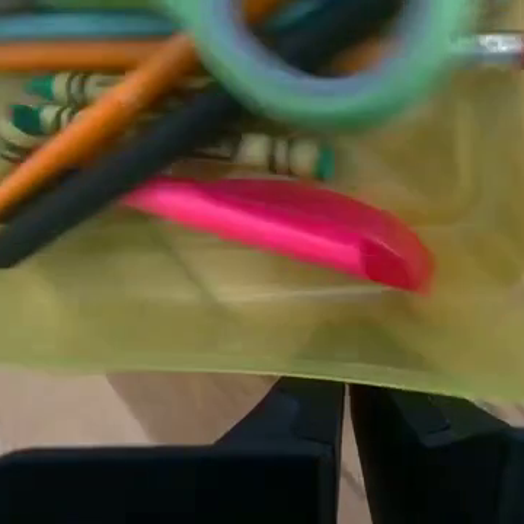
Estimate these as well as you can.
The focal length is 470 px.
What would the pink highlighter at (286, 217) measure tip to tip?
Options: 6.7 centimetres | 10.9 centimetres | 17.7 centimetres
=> 6.7 centimetres
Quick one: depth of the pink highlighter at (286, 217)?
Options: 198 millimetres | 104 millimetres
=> 104 millimetres
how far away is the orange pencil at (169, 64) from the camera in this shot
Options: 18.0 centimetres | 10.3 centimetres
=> 10.3 centimetres
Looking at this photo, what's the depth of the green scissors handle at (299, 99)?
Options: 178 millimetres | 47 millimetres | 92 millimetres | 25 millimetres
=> 92 millimetres
